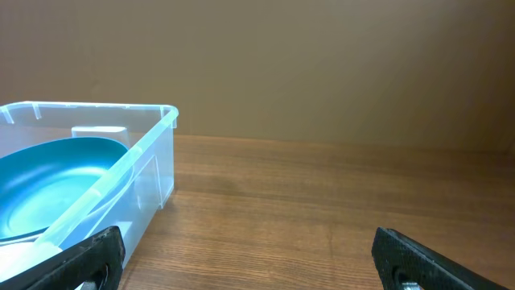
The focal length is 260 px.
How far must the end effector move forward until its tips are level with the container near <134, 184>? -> 169 mm.
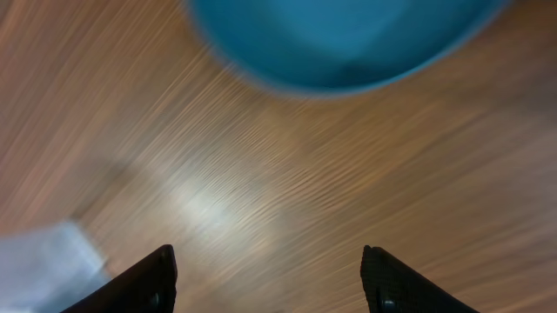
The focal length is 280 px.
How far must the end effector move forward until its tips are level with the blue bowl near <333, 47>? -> 148 mm.
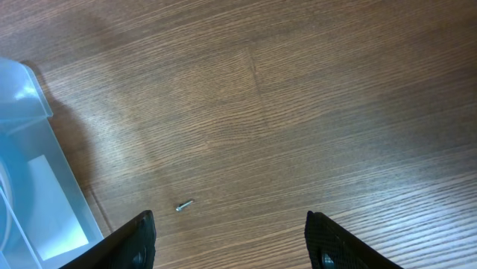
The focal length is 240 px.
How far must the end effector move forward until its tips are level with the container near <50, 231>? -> 149 mm.
